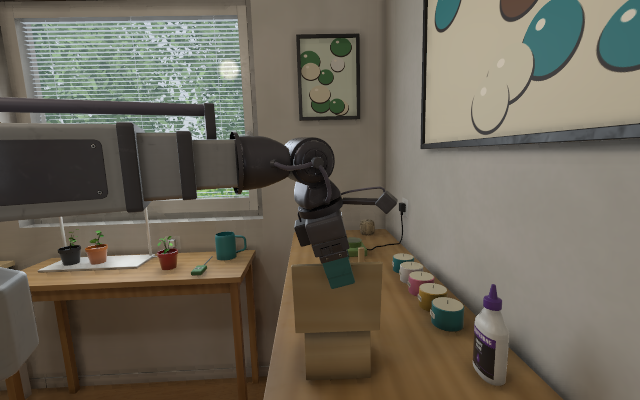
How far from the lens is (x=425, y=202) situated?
110.2 cm

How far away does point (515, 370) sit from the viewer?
0.569 m

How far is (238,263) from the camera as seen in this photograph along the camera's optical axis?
1473 millimetres

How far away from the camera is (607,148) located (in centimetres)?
42.6

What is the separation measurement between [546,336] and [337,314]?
38.5 centimetres

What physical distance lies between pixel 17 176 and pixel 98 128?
81 millimetres

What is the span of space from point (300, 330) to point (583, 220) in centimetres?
48.7

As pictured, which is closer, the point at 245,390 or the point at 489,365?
the point at 489,365

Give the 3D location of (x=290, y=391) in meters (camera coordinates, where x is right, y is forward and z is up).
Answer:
(-0.052, 0.535, -0.338)

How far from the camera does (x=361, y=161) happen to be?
164.4 cm

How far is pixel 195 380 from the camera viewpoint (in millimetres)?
1781

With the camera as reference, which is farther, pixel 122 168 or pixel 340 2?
pixel 340 2

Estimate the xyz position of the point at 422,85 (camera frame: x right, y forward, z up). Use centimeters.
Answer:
(35.0, 103.5, 39.1)

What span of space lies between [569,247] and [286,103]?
53.78 inches

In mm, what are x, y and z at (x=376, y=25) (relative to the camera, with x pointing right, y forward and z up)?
(288, 1545, 890)

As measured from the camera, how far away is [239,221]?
1666mm

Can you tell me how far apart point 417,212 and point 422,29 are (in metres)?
0.664

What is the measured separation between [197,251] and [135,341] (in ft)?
2.154

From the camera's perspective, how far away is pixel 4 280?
311 millimetres

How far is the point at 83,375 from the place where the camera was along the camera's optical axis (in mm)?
1762

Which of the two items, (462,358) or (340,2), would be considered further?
(340,2)

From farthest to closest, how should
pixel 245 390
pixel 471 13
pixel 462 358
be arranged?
pixel 245 390 → pixel 471 13 → pixel 462 358

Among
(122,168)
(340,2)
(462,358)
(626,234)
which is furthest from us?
(340,2)
